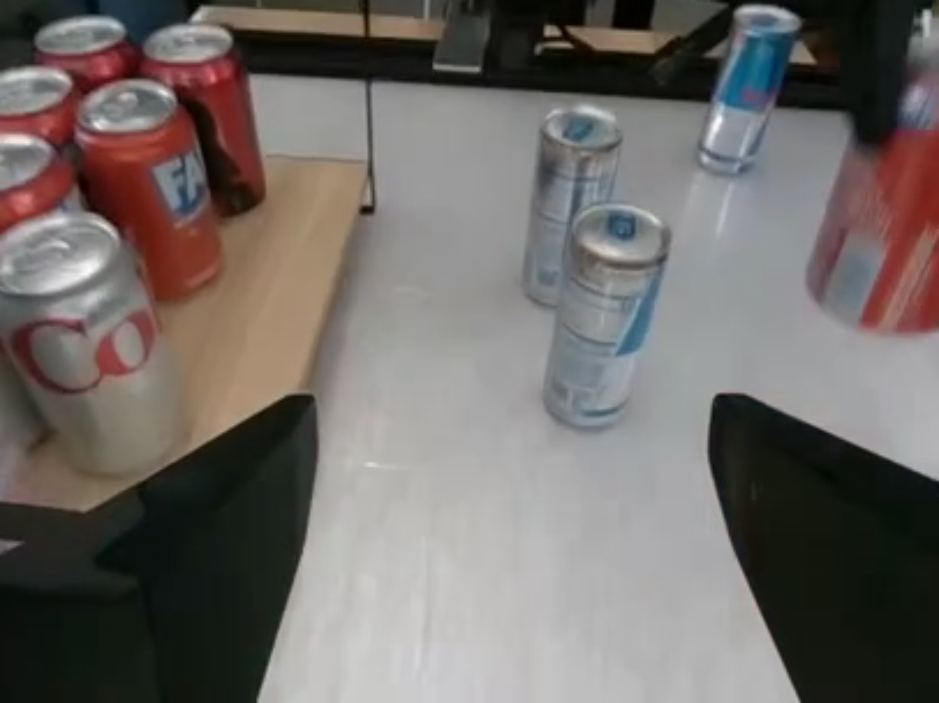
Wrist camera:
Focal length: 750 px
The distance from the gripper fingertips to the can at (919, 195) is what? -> approx. 10.0 inches
